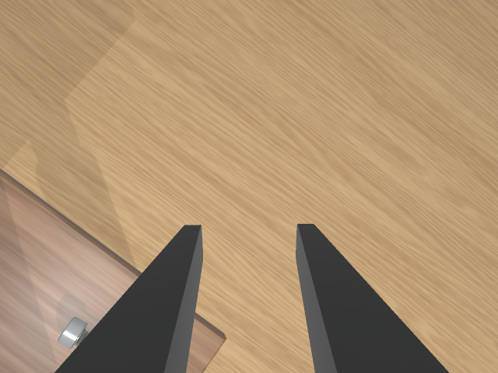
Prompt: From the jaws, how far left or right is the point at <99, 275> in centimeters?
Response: 13.6cm to the left

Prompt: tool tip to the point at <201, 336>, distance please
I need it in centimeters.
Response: Around 31.1cm

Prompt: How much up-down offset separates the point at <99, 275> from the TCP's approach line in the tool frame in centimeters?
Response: 16.6cm down

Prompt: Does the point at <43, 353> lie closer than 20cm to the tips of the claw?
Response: No

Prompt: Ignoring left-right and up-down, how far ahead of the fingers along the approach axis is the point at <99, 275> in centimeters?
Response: Around 22.7cm

